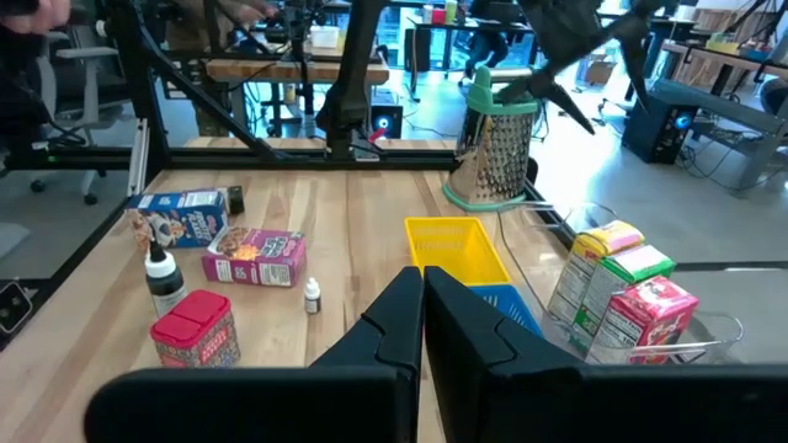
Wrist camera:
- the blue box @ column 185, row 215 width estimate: 7.7cm
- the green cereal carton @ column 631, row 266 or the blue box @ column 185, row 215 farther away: the blue box
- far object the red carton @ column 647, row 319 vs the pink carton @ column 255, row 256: the pink carton
